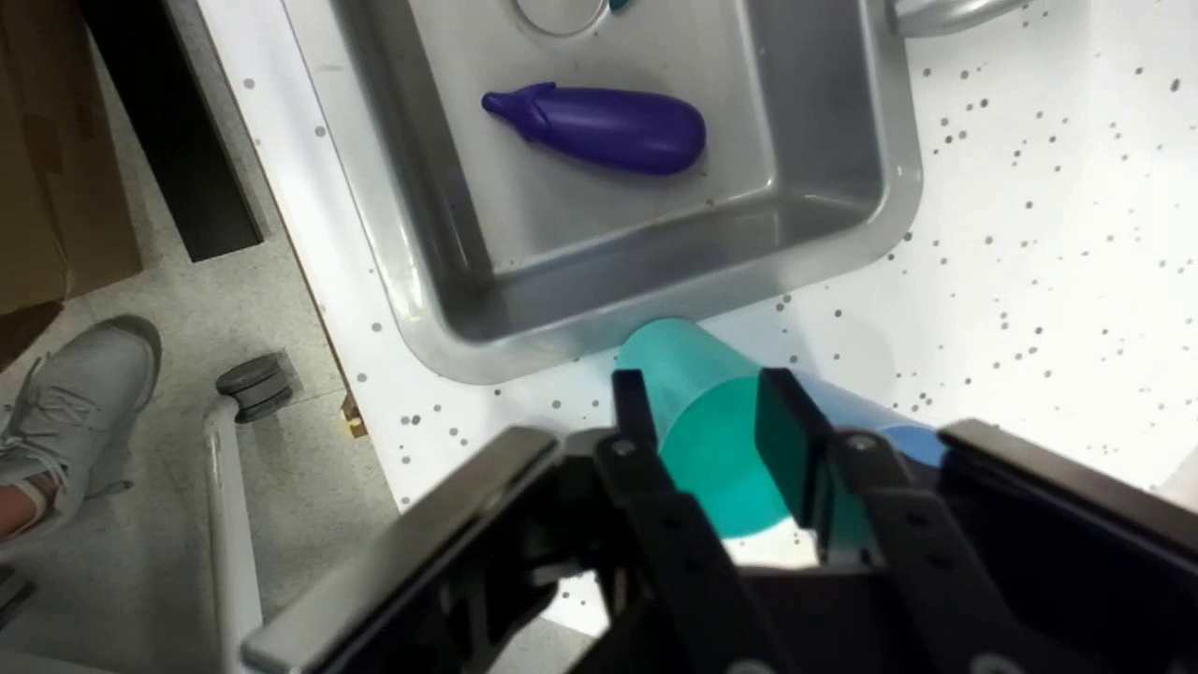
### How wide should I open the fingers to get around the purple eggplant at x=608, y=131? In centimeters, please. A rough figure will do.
3

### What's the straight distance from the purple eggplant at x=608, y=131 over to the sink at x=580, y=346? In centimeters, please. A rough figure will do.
9

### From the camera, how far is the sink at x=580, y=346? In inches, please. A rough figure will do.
9

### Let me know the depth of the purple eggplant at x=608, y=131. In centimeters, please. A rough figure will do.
25

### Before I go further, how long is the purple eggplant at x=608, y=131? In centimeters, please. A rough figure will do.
8

